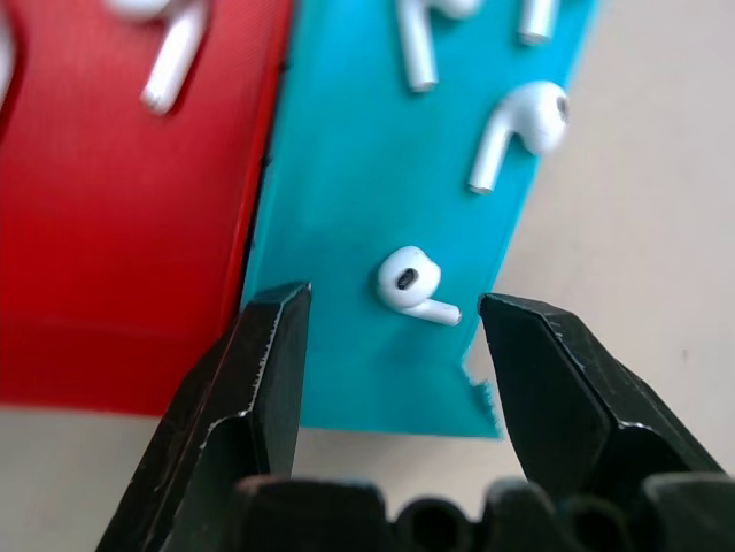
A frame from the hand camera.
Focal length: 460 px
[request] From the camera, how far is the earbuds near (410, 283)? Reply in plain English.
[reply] The earbuds near (410, 283) has a depth from the camera of 118 millimeters.
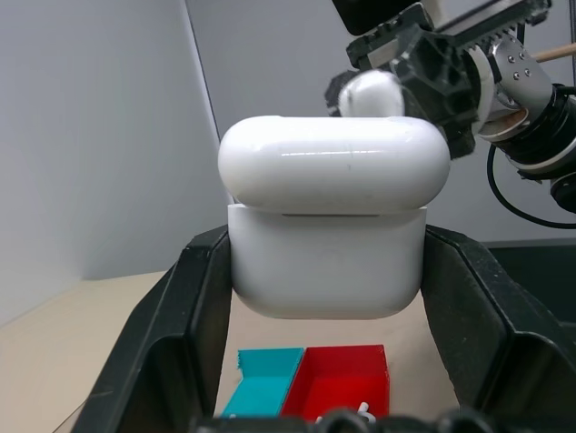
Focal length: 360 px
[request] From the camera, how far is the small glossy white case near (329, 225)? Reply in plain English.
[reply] The small glossy white case near (329, 225) has a depth from the camera of 84 millimeters.
